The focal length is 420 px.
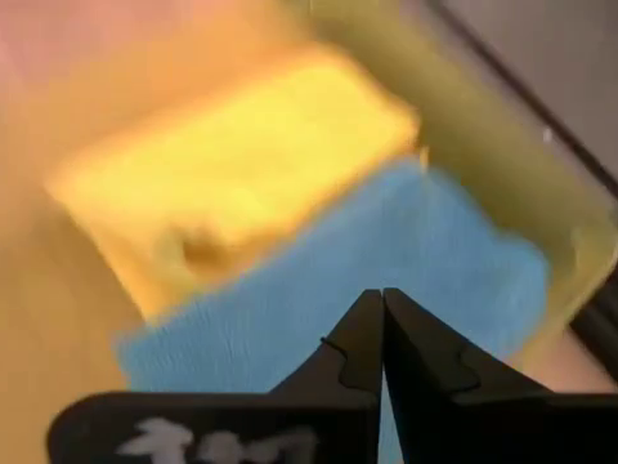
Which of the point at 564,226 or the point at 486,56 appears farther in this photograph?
the point at 486,56

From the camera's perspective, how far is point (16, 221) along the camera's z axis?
0.201 meters

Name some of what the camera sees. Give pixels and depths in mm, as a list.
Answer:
- blue towel [310,297]: 154 mm

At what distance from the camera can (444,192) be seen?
7.02 inches

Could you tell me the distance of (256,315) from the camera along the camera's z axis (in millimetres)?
148

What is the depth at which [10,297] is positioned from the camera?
0.615 feet

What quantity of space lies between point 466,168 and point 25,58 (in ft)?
0.792

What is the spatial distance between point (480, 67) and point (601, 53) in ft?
1.882

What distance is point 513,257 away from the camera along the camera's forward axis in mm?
172

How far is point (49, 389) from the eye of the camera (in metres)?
0.175

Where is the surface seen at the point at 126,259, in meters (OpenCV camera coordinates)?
(-0.072, 0.011, 0.170)

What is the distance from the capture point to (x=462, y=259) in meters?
0.169

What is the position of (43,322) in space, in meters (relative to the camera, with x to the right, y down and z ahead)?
(-0.113, 0.039, 0.185)

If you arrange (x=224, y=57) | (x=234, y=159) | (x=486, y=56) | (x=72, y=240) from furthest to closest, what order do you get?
1. (x=486, y=56)
2. (x=224, y=57)
3. (x=72, y=240)
4. (x=234, y=159)

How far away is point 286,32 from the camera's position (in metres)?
0.267

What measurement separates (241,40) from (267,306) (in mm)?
183

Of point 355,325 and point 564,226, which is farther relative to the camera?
point 564,226

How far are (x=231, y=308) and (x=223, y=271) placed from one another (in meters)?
0.024
